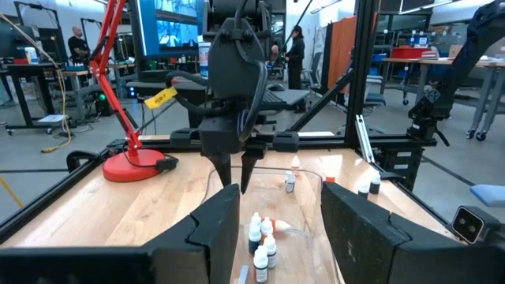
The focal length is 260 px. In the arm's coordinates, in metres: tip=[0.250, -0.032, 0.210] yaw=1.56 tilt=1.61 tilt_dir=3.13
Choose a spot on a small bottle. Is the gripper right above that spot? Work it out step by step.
Small bottle: pixel (255, 231)
Spot straight below the gripper: below the image
Offset right in the image: about -0.009 m
Offset up in the image: about 0.229 m
Image right, in the arm's axes = (cos(yaw), sin(yaw)) = (cos(1.56), sin(1.56)) = (0.011, 1.000)
Image up, in the arm's axes = (-sin(yaw), cos(yaw)) = (-1.000, 0.011)
Move = offset right * image right + offset up * image up = -0.009 * (0.011, 1.000) + 0.229 * (-1.000, 0.011) = (-0.229, -0.006) m
New position = tip + move = (0.250, -0.032) + (-0.229, -0.006) = (0.021, -0.038) m
Distance to move = sqrt((-0.229)^2 + (-0.006)^2) = 0.229 m
Lined up (within 0.02 m)? 0.229 >= 0.02, so no
